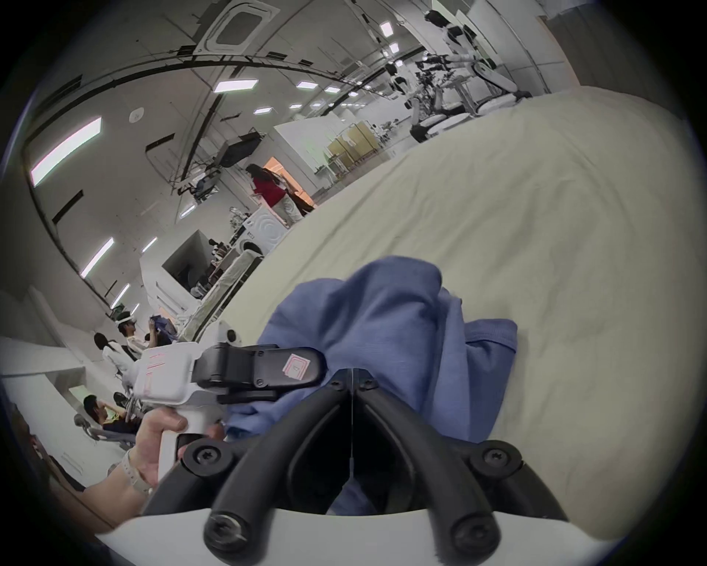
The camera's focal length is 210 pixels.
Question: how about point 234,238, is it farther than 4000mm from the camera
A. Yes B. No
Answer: B. No

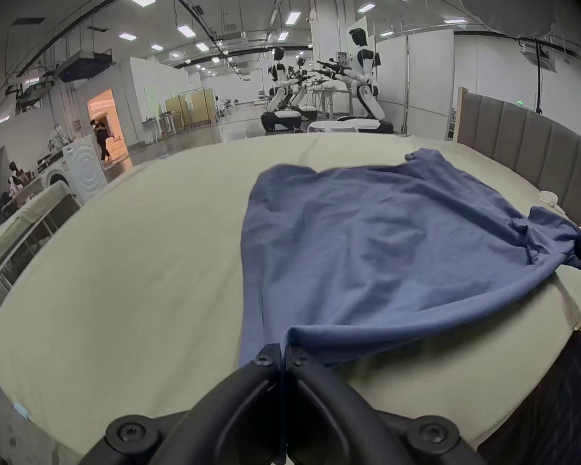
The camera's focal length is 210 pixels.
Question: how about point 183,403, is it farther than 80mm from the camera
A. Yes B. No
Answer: A. Yes

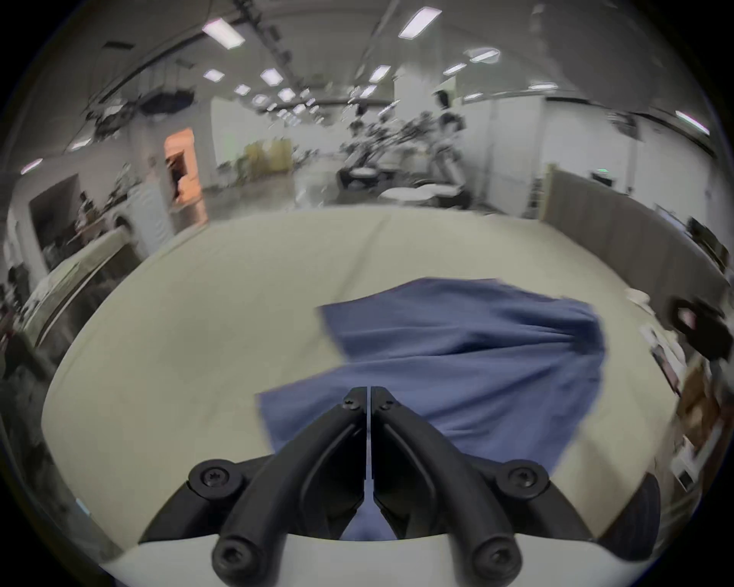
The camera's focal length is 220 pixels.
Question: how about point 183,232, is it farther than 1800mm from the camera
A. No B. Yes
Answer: A. No

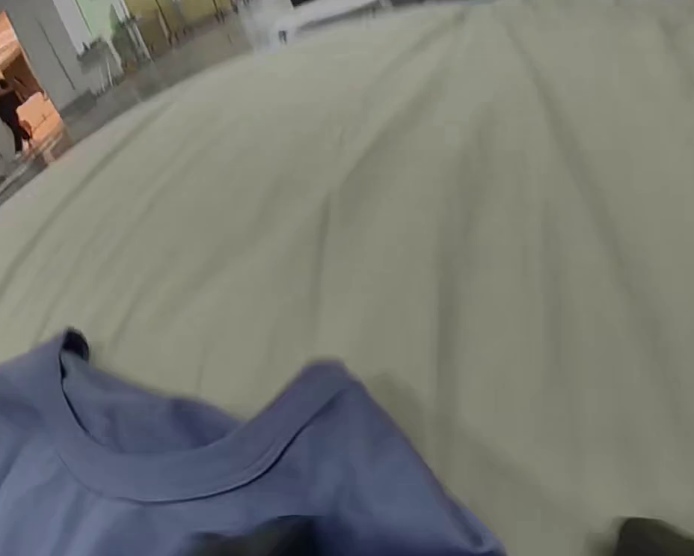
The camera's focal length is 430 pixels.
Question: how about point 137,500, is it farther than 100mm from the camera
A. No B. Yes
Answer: B. Yes

